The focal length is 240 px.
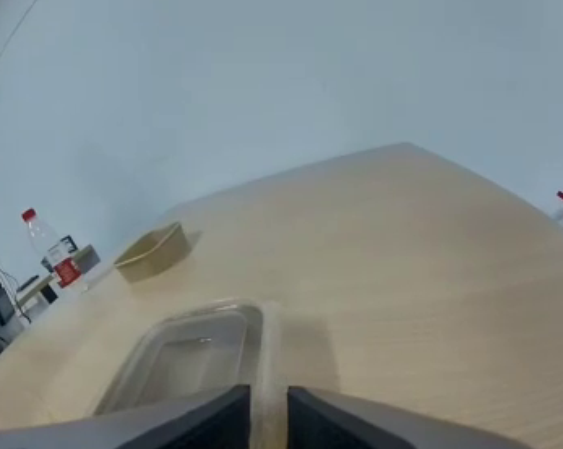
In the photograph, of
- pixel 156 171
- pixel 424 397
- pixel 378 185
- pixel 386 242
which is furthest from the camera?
pixel 156 171

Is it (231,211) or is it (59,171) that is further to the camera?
(59,171)

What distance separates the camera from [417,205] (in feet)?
1.20

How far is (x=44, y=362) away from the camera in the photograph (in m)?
0.25

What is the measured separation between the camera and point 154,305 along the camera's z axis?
320 mm

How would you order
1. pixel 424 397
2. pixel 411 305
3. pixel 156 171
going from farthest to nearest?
pixel 156 171
pixel 411 305
pixel 424 397

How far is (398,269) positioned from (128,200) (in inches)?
51.71

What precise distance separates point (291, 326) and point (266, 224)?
0.28 metres

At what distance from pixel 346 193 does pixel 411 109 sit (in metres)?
0.59

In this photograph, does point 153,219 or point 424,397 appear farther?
point 153,219

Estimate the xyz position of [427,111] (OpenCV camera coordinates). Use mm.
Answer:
(533, -428, 818)

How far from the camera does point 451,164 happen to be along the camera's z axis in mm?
499

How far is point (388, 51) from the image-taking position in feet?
2.49

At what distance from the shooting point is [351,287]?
0.24 meters

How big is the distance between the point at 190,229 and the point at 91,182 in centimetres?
98.4

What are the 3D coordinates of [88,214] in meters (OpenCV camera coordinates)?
(-1.154, -0.095, 1.241)

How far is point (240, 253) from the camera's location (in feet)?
1.28

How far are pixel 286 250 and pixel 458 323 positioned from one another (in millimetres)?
236

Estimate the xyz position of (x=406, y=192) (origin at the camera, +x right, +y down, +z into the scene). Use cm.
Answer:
(22.4, -6.2, 42.4)

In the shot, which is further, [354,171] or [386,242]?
[354,171]

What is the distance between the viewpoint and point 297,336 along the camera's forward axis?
200 millimetres

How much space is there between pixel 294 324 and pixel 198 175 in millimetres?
975

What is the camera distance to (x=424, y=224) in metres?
0.31
